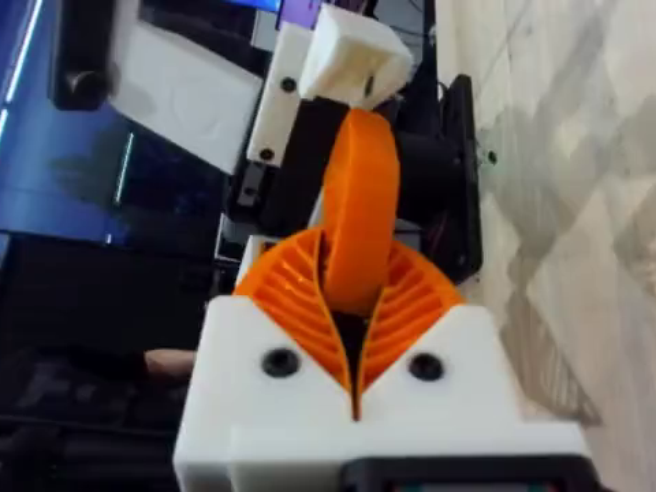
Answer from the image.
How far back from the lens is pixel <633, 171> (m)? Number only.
0.257

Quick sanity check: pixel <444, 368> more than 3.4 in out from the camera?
yes

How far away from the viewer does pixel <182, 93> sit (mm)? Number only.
288

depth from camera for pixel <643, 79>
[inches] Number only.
10.2

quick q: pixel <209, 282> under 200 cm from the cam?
yes

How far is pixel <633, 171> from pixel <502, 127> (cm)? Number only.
15.7

